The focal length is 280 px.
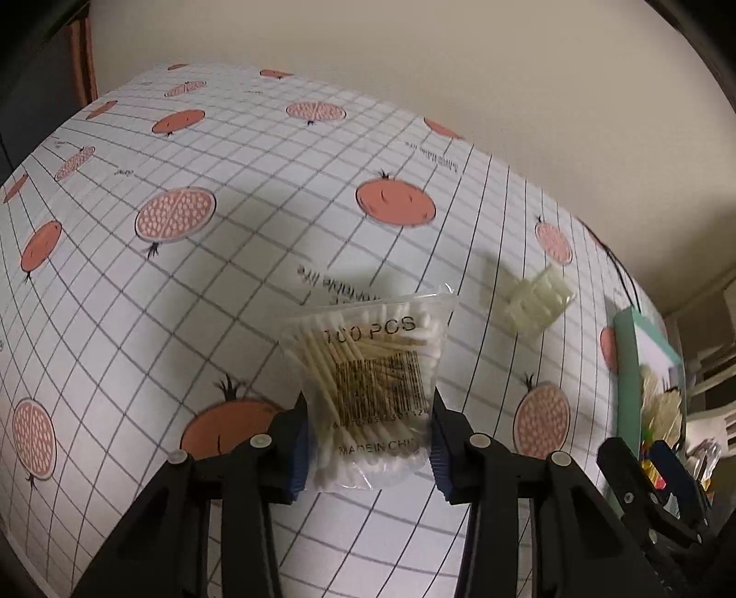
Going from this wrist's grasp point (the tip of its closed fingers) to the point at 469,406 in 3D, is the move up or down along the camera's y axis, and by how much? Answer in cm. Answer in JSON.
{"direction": "down", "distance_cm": 2.1}

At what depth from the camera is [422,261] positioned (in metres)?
0.20

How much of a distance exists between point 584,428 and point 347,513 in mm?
206

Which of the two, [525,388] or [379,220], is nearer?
[525,388]

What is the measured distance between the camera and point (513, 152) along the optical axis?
1.165ft

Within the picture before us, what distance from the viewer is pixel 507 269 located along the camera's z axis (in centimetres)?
22.4

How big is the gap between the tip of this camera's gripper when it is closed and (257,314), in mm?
77

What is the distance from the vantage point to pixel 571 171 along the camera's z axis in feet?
1.07

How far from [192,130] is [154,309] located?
22.3 centimetres

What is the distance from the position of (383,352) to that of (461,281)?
0.13m

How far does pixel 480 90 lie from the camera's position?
0.30m

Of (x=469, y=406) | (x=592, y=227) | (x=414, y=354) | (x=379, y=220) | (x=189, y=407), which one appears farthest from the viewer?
(x=592, y=227)

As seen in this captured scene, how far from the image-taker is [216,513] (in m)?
0.10

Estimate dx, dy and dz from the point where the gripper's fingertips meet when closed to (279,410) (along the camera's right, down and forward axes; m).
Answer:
(-0.045, 0.014, 0.007)

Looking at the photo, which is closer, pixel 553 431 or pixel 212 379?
pixel 212 379

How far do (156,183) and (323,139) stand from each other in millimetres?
169

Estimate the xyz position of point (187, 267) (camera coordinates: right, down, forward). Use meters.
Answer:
(-0.116, -0.032, 0.156)

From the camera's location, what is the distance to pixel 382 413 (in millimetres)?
96

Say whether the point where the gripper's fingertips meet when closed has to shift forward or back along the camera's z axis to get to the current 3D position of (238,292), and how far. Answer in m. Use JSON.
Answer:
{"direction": "forward", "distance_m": 0.028}

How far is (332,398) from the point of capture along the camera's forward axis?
96mm

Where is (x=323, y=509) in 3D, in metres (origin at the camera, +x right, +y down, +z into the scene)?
(-0.022, 0.099, 0.120)

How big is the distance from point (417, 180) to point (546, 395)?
0.22 m

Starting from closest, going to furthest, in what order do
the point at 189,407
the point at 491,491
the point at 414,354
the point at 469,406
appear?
the point at 491,491 → the point at 414,354 → the point at 189,407 → the point at 469,406

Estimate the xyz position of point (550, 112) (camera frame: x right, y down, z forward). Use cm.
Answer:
(27.5, -30.6, 27.2)

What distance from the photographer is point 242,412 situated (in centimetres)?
13.1

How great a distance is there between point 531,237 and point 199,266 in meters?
0.31

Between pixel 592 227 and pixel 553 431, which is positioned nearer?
pixel 553 431
